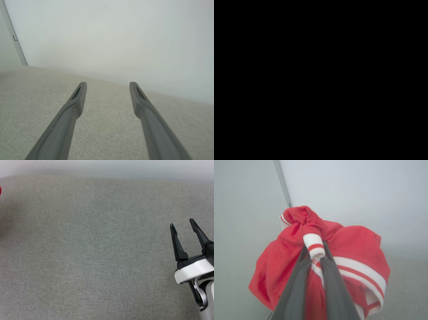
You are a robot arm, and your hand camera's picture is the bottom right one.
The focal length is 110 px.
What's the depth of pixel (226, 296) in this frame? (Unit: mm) 339 millimeters
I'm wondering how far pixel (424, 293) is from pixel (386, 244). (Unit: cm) 26.4 centimeters
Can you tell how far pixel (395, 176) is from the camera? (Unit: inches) 13.6 inches
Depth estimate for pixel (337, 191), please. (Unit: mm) 449 millimeters
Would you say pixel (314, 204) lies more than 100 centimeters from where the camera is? no
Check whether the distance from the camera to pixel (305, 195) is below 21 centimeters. no
